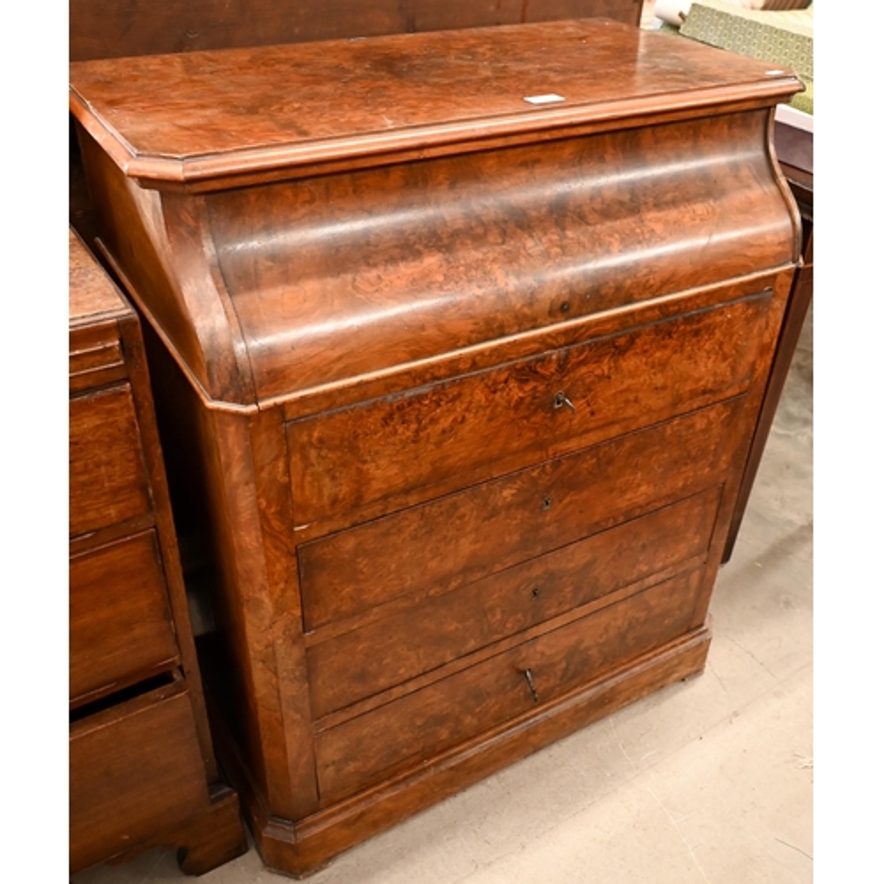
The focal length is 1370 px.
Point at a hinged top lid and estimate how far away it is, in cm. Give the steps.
Position in the image: (395, 94)
Edge pixels: (82, 121), (787, 73)
Size in pixels = sqrt((787 - 82)^2 + (121 - 73)^2) = 707 px
Actual size: about 91.4 cm
Depth = focal length * actual size / size in pixels = 1370 * 91.4 / 707 = 177.1 cm
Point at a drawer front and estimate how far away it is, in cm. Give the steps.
Position in the image: (524, 407)
Edge pixels: (294, 478), (764, 336)
Size in pixels = sqrt((764 - 294)^2 + (478 - 336)^2) = 491 px
Actual size: about 65.5 cm
Depth = focal length * actual size / size in pixels = 1370 * 65.5 / 491 = 182.8 cm
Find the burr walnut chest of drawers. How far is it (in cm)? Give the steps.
Position in the image: (439, 381)
Edge pixels: (382, 826), (488, 34)
Size in pixels = sqrt((488 - 382)^2 + (826 - 34)^2) = 799 px
Actual size: about 106.3 cm
Depth = focal length * actual size / size in pixels = 1370 * 106.3 / 799 = 182.3 cm
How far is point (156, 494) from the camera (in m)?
1.68
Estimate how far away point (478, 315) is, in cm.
169.8
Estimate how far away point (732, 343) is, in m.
1.98
